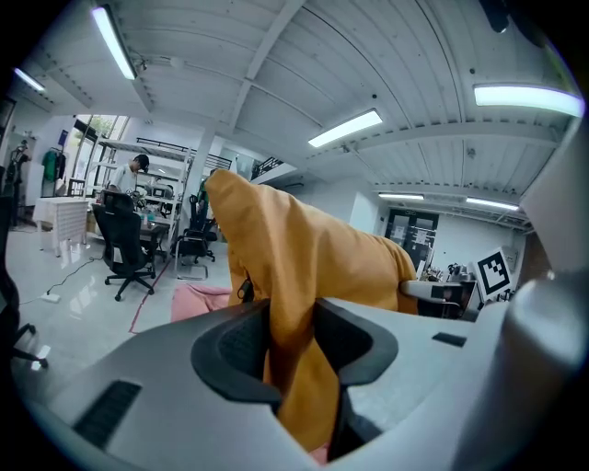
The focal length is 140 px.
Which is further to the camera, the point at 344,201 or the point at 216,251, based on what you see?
the point at 344,201

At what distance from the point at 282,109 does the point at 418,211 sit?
17.078 feet

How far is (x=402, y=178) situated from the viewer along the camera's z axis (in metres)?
2.85

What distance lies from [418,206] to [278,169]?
5026 mm

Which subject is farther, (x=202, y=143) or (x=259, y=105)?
(x=202, y=143)

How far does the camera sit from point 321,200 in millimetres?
4424

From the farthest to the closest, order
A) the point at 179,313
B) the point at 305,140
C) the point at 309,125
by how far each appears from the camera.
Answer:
1. the point at 305,140
2. the point at 309,125
3. the point at 179,313

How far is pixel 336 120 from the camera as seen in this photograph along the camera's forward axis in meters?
1.79

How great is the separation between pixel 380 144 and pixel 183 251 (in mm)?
3358

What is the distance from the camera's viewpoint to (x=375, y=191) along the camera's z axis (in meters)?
3.71

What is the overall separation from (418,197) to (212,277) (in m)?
4.51

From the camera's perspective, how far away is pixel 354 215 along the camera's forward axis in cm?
359.9

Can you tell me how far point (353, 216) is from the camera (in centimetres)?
359.6

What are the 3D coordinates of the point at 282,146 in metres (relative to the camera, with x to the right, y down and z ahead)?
(-0.272, -2.112, 3.078)

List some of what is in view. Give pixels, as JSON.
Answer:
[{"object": "orange fabric", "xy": [295, 303]}]

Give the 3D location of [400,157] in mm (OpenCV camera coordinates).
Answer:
(2100, -1467, 2114)

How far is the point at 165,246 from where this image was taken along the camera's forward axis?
1.91 meters

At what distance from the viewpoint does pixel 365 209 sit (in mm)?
3826
